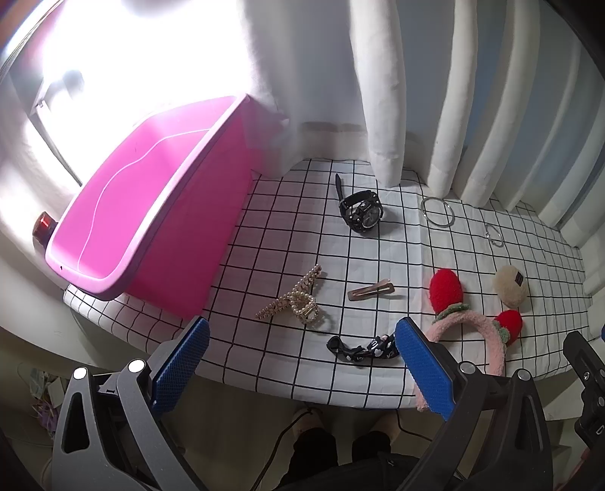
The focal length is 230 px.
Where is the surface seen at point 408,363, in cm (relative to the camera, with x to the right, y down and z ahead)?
(4.8, 5.0, 8.9)

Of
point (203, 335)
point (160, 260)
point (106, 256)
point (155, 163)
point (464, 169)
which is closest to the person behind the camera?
point (203, 335)

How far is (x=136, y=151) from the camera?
1.079ft

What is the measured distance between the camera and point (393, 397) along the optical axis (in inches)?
9.40

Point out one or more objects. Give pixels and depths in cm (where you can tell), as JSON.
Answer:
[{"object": "flat hair clip", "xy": [371, 292], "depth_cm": 31.0}, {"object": "black hair tie", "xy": [363, 349]}, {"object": "pink bin", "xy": [125, 212], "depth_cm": 33.1}, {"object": "black watch", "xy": [361, 212], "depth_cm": 33.3}]

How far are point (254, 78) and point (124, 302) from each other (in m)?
0.45

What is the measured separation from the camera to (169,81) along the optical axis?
1.013 ft

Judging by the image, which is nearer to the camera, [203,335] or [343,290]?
[203,335]

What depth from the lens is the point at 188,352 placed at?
8.2 cm

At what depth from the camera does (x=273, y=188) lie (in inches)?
17.19

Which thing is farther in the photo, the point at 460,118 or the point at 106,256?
the point at 106,256

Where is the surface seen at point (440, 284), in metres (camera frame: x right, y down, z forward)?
(0.194, 0.046, 0.286)

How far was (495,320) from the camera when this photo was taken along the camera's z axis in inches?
10.03

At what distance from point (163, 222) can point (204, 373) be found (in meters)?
0.21

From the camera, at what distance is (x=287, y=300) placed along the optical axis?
1.016 ft

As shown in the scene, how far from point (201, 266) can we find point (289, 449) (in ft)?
3.19

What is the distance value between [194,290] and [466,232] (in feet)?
1.51

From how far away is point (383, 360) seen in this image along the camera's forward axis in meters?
0.27
